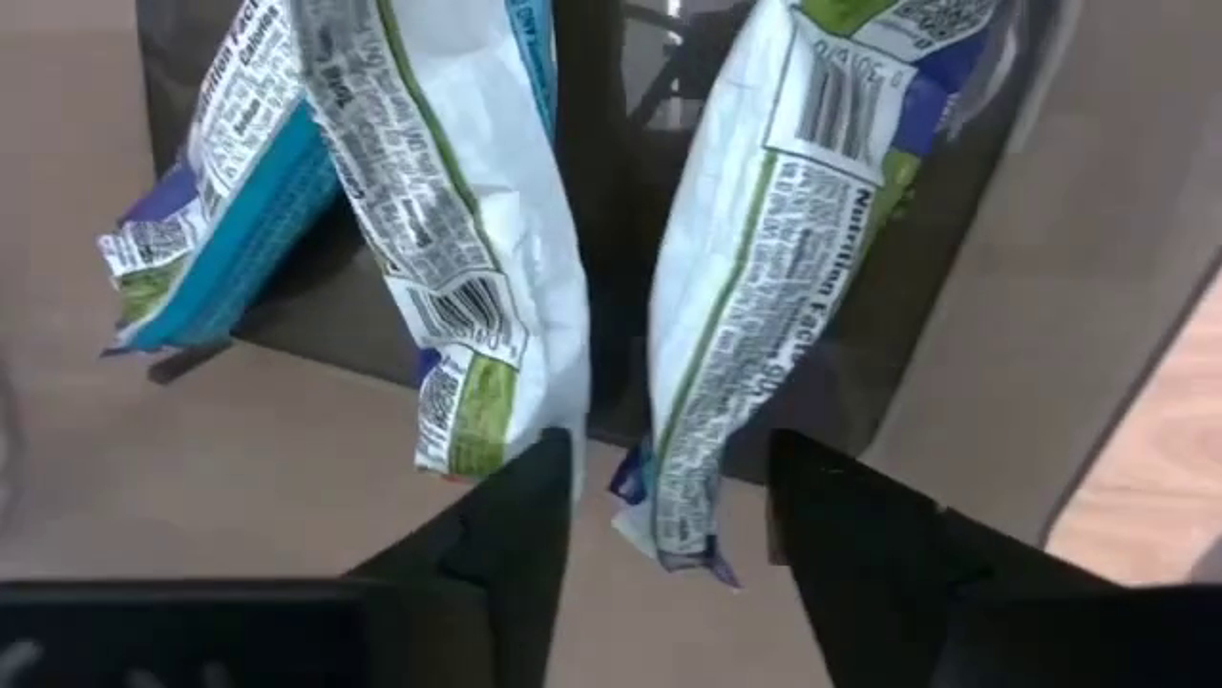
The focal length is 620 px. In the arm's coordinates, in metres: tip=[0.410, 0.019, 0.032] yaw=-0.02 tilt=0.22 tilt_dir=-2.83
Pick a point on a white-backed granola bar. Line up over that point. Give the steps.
White-backed granola bar: at (736, 304)
Where the gripper would land: (675, 453)
Gap right in the picture ≈ 0.008 m
Gap up in the picture ≈ 0.028 m
Picture right, in the arm's axes = (cos(yaw), sin(yaw)) = (cos(-0.02), sin(-0.02)) = (1.000, -0.020)
Picture up, in the arm's axes = (-sin(yaw), cos(yaw)) = (0.020, 1.000)
Move = gap right × picture right + gap up × picture up = 0.008 × (1.000, -0.020) + 0.028 × (0.020, 1.000) = (0.009, 0.028) m
Target = tip + move = (0.410, 0.019) + (0.009, 0.028) = (0.419, 0.047) m
Distance to move = √(0.009² + 0.028²) = 0.029 m
Lined up already (within 0.02 m)? 0.029 ≥ 0.02, so no
